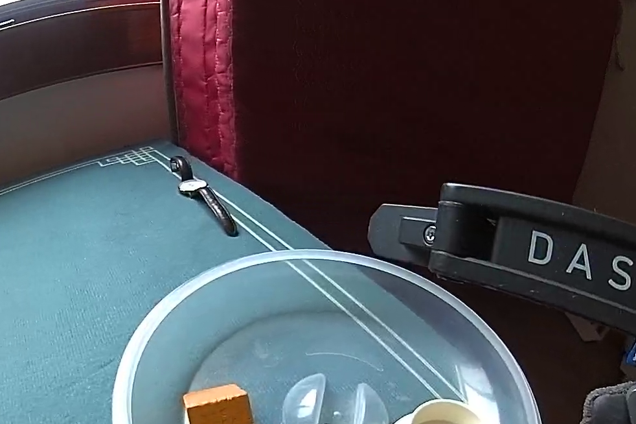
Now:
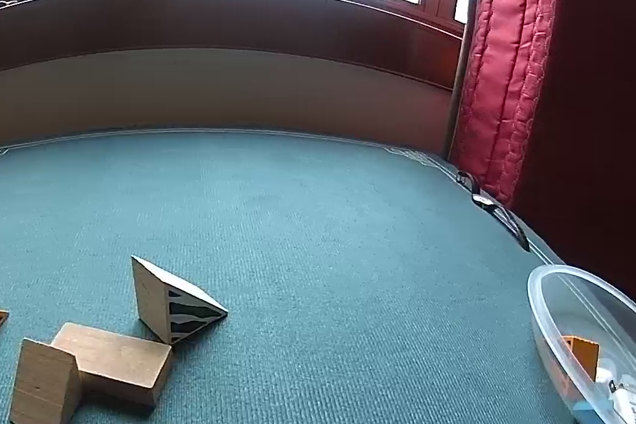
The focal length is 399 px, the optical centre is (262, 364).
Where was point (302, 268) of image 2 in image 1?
out of view
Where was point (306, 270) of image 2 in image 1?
out of view
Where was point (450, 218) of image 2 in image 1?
[124, 240]
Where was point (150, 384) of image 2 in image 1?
out of view
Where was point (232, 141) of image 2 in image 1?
out of view
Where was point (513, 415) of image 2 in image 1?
out of view
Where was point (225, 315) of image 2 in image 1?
out of view
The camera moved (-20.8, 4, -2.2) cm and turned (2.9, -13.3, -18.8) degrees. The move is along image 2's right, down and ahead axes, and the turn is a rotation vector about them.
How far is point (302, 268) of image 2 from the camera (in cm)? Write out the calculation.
Same point in image 1: out of view, so can't triangulate
Depth by eye ≈ 26.4 cm
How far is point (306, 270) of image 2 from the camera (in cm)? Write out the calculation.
Same point in image 1: out of view, so can't triangulate
Depth by eye ≈ 26.3 cm
